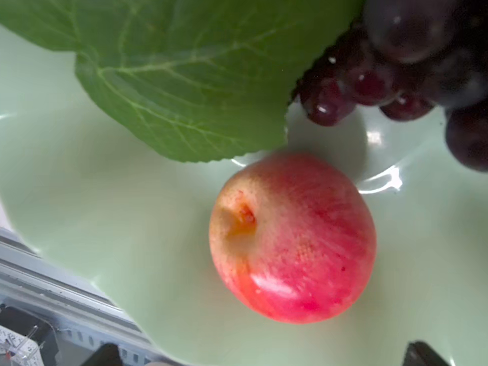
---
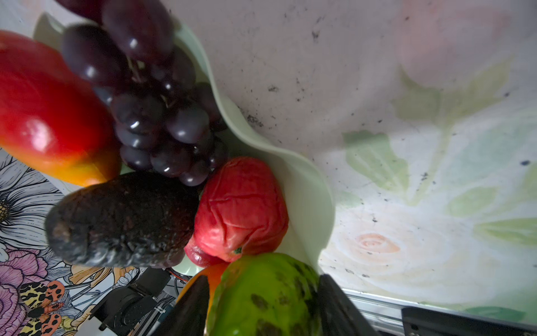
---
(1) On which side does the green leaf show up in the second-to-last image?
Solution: left
